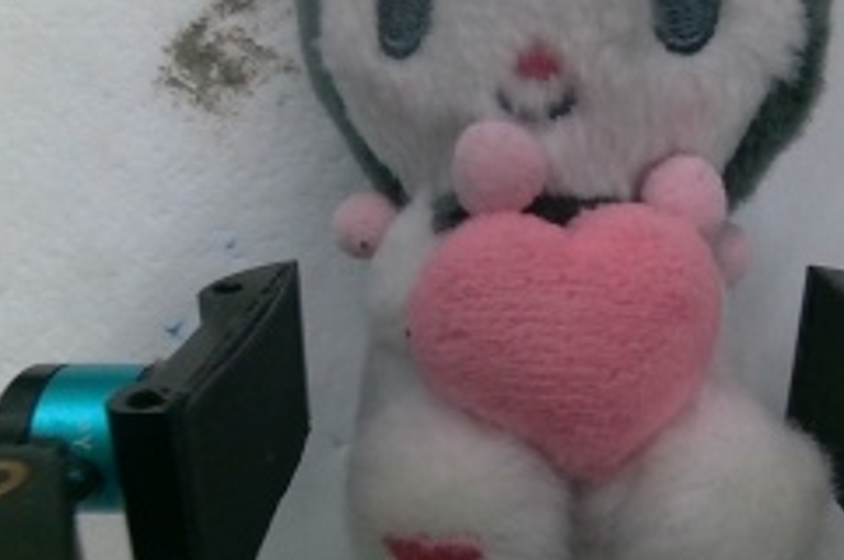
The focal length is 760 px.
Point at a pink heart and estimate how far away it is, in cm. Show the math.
Position in the image: (569, 330)
Edges: (501, 425), (635, 204)
Apparent span = √((635 − 501)² + (425 − 204)²) = 258 px
Physical span ≈ 2.4 cm
Distance from the camera = focal length × physical span ÷ apparent span = 760 × 2.4 ÷ 258 = 7.1 cm
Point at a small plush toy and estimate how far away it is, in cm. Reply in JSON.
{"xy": [558, 278], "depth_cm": 6.9}
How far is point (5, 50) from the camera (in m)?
0.130
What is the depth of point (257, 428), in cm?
8.2
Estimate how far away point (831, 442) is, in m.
0.088
